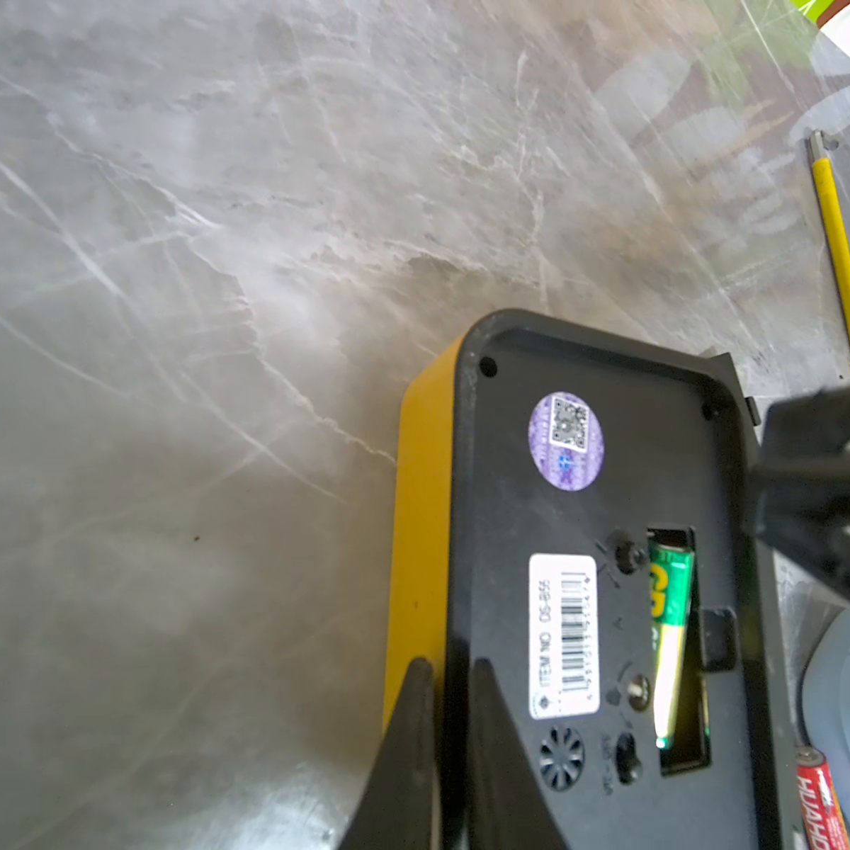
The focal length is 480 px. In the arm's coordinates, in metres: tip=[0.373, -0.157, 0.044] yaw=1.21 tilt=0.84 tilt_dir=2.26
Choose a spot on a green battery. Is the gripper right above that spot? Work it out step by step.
Green battery: at (669, 618)
Spot straight below the gripper: (380, 655)
Gap right in the picture ~ 0.064 m
Gap up in the picture ~ 0.009 m
Picture right, in the arm's axes = (cos(yaw), sin(yaw)) = (cos(1.21), sin(1.21)) = (0.353, 0.936)
Picture up, in the arm's axes = (-sin(yaw), cos(yaw)) = (-0.936, 0.353)
Move = gap right * picture right + gap up * picture up = 0.064 * (0.353, 0.936) + 0.009 * (-0.936, 0.353) = (0.014, 0.063) m
Goal = tip + move = (0.373, -0.157) + (0.014, 0.063) = (0.387, -0.094) m
Distance to move = sqrt(0.014**2 + 0.063**2) = 0.065 m
Lined up (within 0.02 m)? 0.065 >= 0.02, so no
